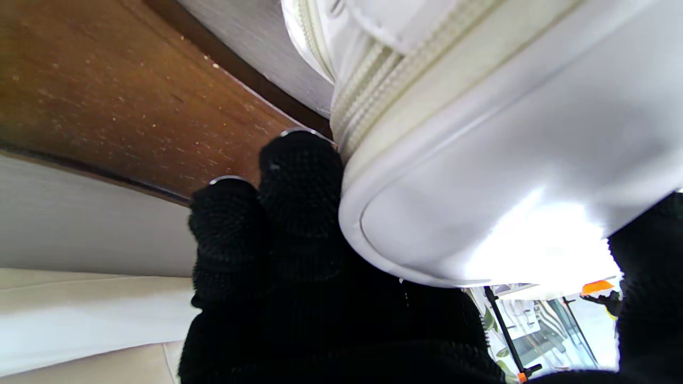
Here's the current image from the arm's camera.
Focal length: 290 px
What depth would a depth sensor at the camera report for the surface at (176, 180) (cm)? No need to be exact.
18 cm
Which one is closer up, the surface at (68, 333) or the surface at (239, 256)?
the surface at (239, 256)
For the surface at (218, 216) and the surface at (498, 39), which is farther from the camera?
the surface at (218, 216)
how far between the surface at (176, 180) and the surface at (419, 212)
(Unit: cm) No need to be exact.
17 cm
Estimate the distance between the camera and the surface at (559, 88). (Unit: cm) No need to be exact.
5 cm
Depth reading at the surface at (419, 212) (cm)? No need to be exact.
7 cm
